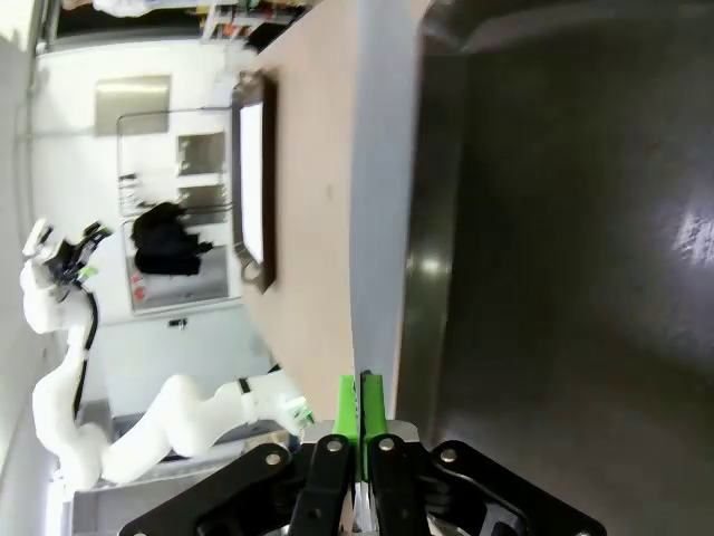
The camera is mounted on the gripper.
farther from camera (the surface at (x=540, y=115) vs the surface at (x=79, y=97)): The surface at (x=79, y=97).
farther from camera (the surface at (x=122, y=292) vs the surface at (x=613, y=302)): The surface at (x=122, y=292).
farther from camera (the tray floor @ (x=558, y=223) vs the surface at (x=122, y=133)): The surface at (x=122, y=133).
the surface at (x=673, y=487) range from camera: 0.139 m.
depth reading for the surface at (x=629, y=362): 0.170 m.
d(the surface at (x=673, y=487), the tray floor @ (x=558, y=223)): 0.161 m.
